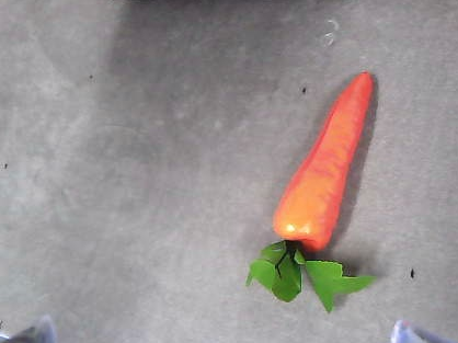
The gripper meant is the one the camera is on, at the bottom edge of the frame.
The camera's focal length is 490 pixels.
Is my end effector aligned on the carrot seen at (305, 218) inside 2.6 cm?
No
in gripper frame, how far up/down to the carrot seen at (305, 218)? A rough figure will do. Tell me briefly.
It's 3 cm down.
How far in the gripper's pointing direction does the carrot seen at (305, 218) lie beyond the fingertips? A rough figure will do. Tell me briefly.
About 19 cm along the axis.
